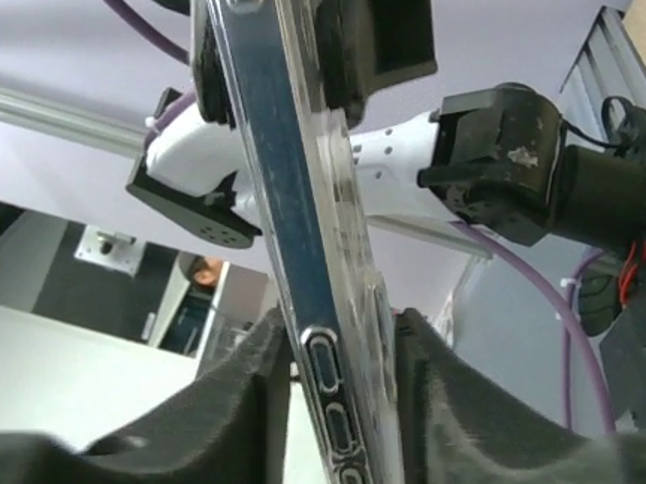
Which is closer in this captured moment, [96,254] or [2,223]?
[96,254]

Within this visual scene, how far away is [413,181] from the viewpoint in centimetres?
42.3

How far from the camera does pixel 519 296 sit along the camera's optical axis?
65.5 cm

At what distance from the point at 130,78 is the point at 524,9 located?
0.446 m

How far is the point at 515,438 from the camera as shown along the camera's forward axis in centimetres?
7.4

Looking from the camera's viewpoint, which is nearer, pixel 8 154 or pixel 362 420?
pixel 362 420

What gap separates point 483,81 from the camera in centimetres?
70.3

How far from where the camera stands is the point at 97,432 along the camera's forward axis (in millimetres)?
2814

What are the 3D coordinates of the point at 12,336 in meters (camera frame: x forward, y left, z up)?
(3.080, 1.450, -0.446)

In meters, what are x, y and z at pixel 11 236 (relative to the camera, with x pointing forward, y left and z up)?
(3.692, 1.741, 0.028)

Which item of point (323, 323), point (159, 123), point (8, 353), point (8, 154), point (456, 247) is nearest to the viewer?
point (323, 323)

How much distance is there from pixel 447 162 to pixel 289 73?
322mm

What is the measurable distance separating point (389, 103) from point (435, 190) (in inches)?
13.59

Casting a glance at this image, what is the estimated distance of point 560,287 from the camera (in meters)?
0.554

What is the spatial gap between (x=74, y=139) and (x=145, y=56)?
0.147 meters

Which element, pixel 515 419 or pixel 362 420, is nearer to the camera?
pixel 515 419

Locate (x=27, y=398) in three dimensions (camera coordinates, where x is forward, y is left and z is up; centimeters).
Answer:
(286.0, 128.6, -68.2)

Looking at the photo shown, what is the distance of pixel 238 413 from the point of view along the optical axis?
8.6cm

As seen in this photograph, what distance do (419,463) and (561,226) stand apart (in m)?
0.356

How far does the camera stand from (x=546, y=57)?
67.4 cm

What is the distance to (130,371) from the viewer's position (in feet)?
10.054

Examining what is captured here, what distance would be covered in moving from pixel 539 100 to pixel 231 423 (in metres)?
0.365

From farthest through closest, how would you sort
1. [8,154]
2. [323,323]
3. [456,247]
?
[8,154] → [456,247] → [323,323]
